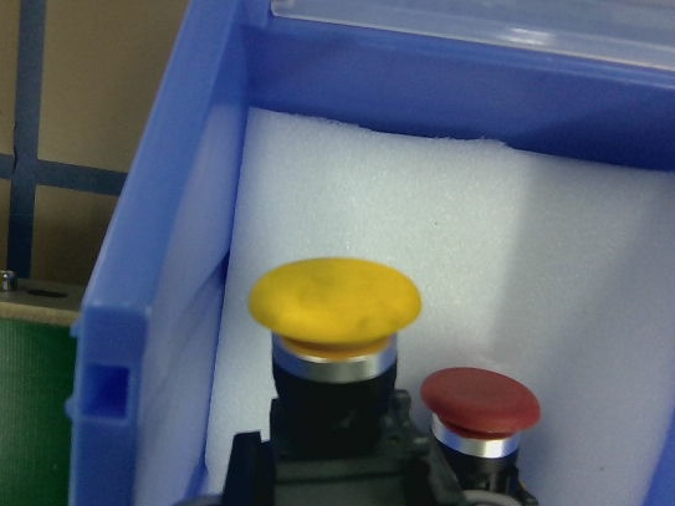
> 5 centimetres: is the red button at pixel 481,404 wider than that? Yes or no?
no
